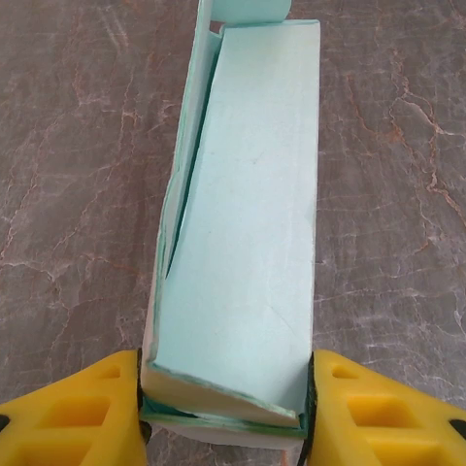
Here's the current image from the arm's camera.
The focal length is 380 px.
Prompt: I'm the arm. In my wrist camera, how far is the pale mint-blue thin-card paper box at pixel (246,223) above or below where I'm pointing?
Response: 2.8 cm up.

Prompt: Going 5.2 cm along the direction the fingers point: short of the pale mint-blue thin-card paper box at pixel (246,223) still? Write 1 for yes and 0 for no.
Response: 0

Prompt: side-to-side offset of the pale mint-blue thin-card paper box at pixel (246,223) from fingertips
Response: 0.5 cm to the right.

